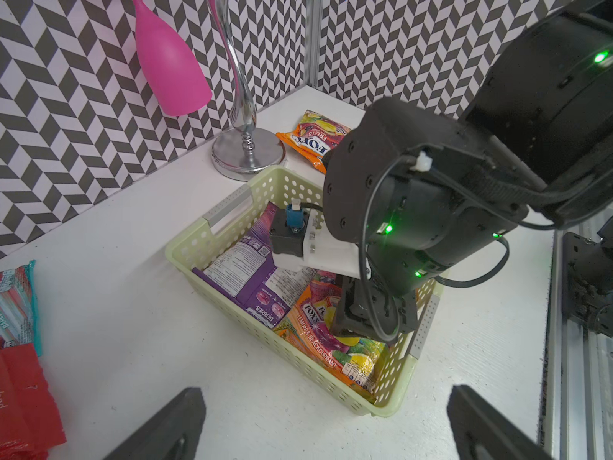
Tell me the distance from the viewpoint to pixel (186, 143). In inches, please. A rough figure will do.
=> The range from the camera to pixel (186, 143) is 22 inches.
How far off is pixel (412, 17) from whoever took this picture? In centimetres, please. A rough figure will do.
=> Along the camera's viewing axis, pixel (412, 17) is 63 centimetres out.
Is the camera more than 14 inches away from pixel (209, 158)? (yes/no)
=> Yes
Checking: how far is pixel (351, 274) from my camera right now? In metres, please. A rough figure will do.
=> The camera is separated from pixel (351, 274) by 0.22 metres.
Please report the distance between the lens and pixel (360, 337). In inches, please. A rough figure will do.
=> Looking through the camera, pixel (360, 337) is about 11 inches away.
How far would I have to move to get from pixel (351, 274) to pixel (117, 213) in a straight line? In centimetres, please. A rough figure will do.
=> Pixel (351, 274) and pixel (117, 213) sit about 43 centimetres from each other.
